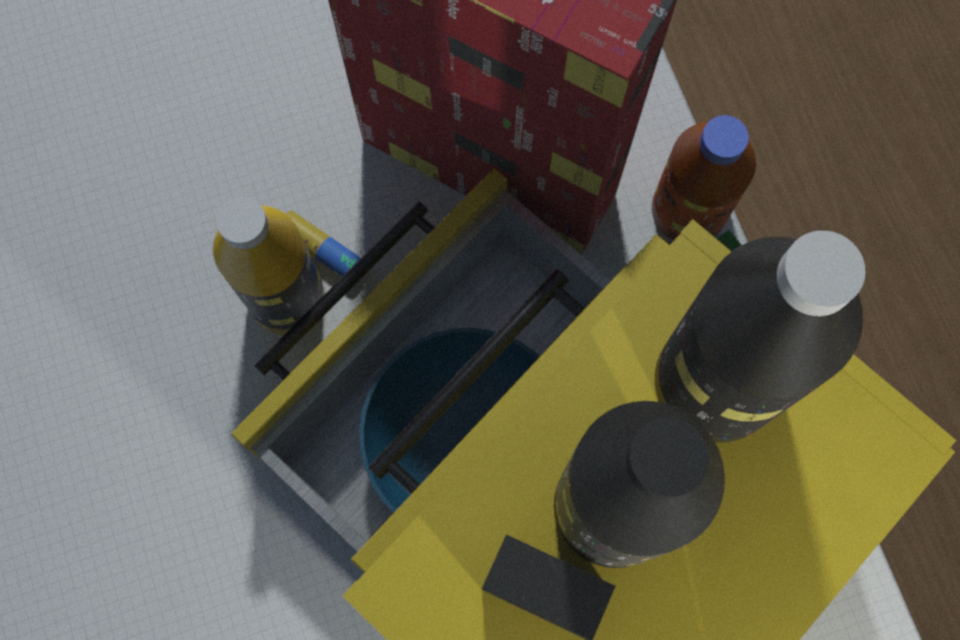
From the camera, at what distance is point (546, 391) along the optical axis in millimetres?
631

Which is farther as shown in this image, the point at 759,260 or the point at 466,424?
the point at 466,424

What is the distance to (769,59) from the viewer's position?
1622 millimetres

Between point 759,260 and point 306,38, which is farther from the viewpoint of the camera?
point 306,38

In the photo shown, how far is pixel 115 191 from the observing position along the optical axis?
0.902 metres

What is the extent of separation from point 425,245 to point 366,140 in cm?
16.4

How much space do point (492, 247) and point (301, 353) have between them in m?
0.165

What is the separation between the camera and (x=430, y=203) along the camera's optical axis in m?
0.899

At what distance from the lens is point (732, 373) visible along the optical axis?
49.0 cm

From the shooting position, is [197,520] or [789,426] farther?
[197,520]

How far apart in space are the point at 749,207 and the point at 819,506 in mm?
1002

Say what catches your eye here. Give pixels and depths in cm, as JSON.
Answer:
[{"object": "block", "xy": [548, 588], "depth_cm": 56.9}, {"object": "battery", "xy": [324, 246], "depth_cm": 86.8}]

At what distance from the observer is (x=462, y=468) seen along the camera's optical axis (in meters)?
0.620

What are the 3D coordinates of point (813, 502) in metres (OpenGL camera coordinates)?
(0.179, -0.098, -0.615)

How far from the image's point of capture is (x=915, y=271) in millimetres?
1542

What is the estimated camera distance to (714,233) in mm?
877

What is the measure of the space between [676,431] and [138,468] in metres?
0.528

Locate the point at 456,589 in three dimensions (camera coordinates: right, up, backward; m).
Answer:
(-0.012, -0.142, -0.604)
